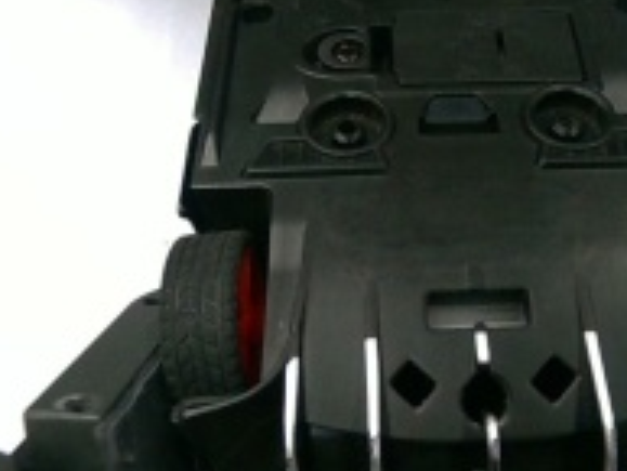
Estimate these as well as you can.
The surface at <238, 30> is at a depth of 90 mm.
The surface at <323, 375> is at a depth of 65 mm.
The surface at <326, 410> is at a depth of 64 mm.
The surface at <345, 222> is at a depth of 72 mm.
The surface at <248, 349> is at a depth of 72 mm.
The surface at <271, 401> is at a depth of 66 mm.
